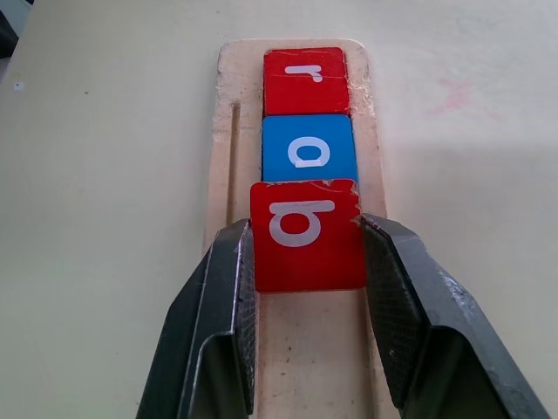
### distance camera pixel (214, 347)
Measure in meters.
I'd say 0.059 m.

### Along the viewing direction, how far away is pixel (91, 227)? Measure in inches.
Roughly 4.8 in.

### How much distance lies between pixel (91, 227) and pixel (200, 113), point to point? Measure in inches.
That's roughly 2.3 in.

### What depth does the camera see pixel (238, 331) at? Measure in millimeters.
I'd estimate 61 mm.

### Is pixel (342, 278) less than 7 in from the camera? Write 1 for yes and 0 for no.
1

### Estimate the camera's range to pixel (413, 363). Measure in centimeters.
Its depth is about 6.2 cm.

